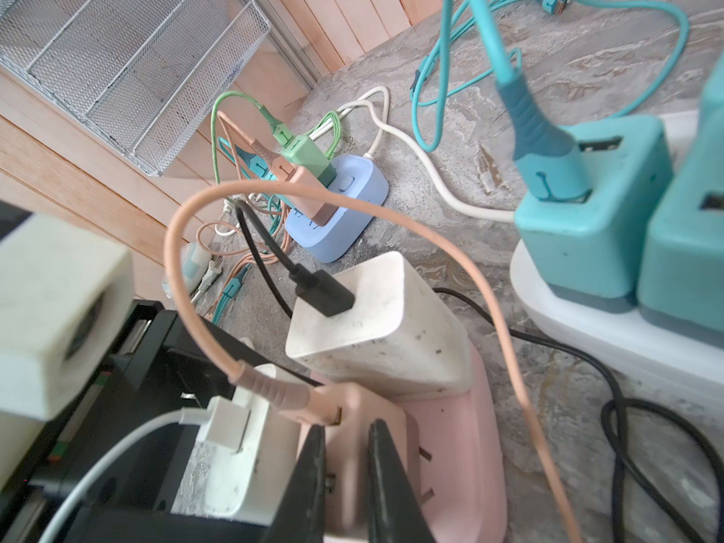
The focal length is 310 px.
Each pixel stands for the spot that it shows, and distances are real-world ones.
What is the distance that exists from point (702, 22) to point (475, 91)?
0.13 meters

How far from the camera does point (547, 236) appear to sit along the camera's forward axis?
0.10 m

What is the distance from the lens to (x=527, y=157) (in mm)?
84

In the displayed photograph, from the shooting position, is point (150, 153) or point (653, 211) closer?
point (653, 211)

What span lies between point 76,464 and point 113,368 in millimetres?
33

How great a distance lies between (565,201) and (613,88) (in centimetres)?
16.4

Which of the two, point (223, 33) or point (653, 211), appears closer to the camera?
point (653, 211)

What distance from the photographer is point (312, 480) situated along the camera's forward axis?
70 mm

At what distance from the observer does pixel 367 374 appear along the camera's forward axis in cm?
11.7

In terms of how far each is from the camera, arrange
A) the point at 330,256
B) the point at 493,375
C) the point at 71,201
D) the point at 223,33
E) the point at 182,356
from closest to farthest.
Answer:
the point at 182,356 < the point at 493,375 < the point at 330,256 < the point at 71,201 < the point at 223,33

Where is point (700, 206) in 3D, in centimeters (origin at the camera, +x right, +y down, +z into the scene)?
(7.3, -1.3, 7.2)

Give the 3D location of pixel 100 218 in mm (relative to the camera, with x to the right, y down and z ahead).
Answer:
(-482, -91, 525)

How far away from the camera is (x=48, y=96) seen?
0.42 meters

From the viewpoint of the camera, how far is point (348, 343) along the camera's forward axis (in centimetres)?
10.1

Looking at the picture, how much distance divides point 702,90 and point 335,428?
22.9cm

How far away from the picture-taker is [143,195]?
560 millimetres

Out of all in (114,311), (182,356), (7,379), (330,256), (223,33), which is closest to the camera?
(7,379)

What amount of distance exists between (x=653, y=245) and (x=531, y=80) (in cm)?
22.2

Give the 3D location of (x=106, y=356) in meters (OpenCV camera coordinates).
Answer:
(-0.106, 0.033, 0.119)

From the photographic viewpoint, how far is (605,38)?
219 millimetres

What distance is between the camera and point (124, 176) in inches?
21.12

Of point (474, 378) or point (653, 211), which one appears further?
point (474, 378)

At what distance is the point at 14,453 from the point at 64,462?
0.01 meters
